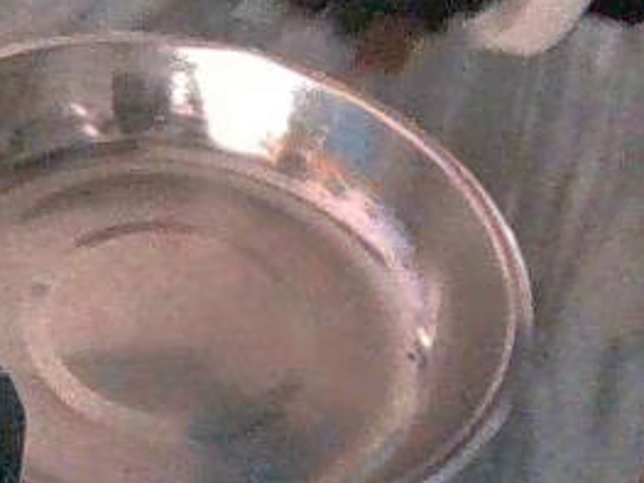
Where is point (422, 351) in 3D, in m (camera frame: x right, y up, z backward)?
(0.023, -0.026, -0.234)

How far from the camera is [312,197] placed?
261 mm

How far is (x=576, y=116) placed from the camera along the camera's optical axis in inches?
13.58

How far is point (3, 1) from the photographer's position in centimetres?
32.2

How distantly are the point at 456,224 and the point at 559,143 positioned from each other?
94 millimetres

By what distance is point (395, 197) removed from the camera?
25.9cm

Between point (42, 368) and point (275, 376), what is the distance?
5.1cm

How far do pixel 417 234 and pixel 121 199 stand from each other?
0.074 m

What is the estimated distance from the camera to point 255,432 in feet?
0.683

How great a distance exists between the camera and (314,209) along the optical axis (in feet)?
0.850

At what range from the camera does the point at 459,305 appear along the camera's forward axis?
24.0 centimetres

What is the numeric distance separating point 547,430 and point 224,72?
121 millimetres

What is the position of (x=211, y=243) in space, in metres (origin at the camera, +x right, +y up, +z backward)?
(-0.028, -0.001, -0.246)

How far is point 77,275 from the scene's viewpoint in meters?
0.226

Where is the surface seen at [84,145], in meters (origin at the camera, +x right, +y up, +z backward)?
(-0.058, 0.023, -0.245)

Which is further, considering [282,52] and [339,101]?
[282,52]

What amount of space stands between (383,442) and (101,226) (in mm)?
85

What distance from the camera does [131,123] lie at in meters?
0.253
